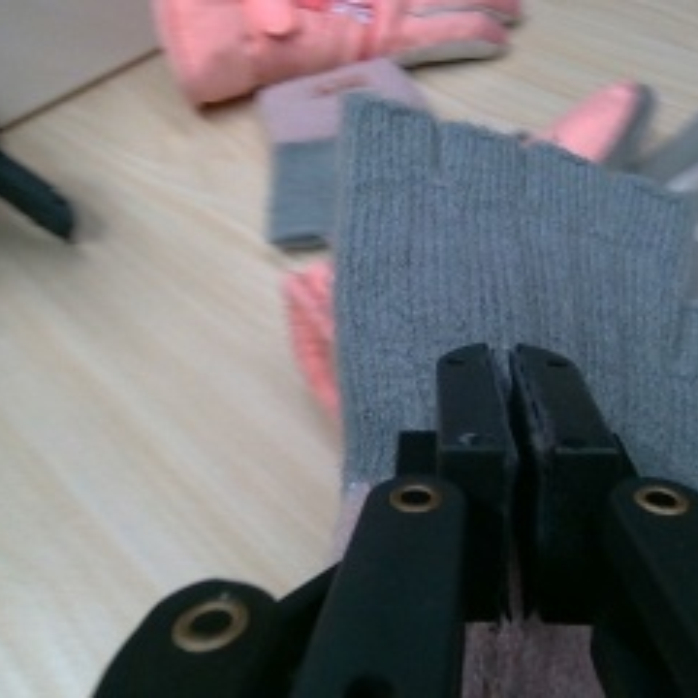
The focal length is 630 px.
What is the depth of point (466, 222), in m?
0.15
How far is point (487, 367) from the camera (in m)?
0.10
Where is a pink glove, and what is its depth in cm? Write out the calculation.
Pixel: (245, 45)
Edges: (167, 52), (498, 52)
Size in the image = 498 - 167 = 331 px
Real size ≈ 17.9 cm
Distance = focal length × real size / size in the image = 630 × 17.9 / 331 = 34.1 cm
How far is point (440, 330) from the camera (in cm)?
13.1
